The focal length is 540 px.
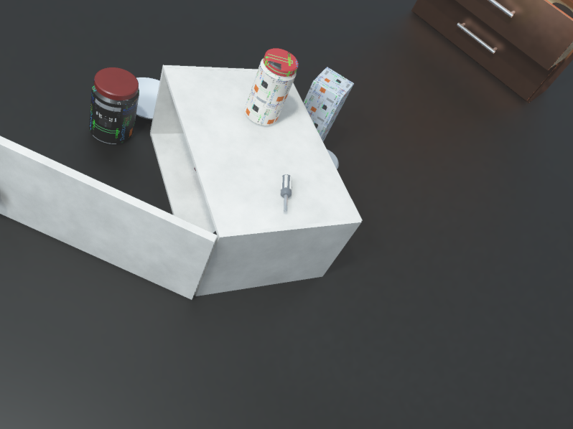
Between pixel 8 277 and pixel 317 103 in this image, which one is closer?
pixel 8 277

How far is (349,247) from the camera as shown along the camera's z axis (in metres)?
1.128

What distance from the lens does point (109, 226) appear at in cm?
84.9

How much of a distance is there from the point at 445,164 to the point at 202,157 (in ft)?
2.502

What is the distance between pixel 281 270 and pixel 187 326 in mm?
192

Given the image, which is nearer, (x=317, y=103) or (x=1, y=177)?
(x=1, y=177)

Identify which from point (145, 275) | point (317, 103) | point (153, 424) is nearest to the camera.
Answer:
point (153, 424)

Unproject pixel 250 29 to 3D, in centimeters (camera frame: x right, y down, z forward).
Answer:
(-9.9, -51.6, 150.6)

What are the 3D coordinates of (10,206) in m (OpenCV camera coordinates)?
(-0.455, -0.014, 0.889)

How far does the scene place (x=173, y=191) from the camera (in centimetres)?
105.8

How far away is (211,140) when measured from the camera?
92.8 cm

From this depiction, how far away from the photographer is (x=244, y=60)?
4.621ft

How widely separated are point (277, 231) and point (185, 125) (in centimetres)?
25.4

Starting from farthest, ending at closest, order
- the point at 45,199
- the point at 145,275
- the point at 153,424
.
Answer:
the point at 145,275, the point at 45,199, the point at 153,424

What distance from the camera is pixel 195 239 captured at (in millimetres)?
809

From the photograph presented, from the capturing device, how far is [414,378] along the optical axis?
0.985 metres

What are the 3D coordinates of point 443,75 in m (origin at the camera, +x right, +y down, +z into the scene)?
(0.495, -0.438, 1.702)

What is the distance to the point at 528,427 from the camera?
1000 millimetres

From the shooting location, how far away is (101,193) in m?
0.797

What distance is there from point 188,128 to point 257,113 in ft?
0.418

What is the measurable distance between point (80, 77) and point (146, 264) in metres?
0.522

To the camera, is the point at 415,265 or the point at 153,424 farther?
the point at 415,265

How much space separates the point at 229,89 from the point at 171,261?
0.361 m
